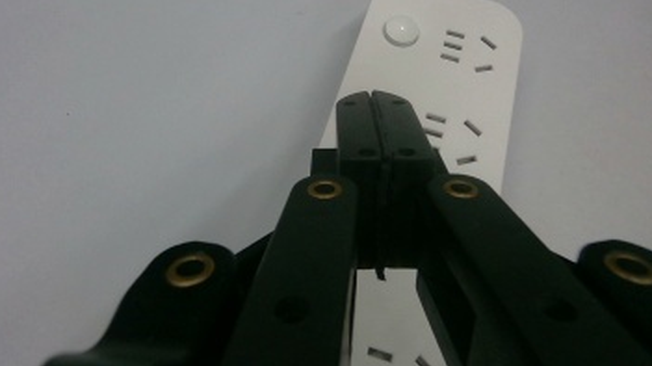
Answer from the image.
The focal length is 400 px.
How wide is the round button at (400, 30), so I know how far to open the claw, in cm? 1.5 centimeters
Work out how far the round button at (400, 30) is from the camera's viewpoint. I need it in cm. 17.0 centimeters
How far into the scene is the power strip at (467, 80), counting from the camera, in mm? 164 millimeters
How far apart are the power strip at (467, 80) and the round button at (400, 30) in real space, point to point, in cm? 3.5 centimeters
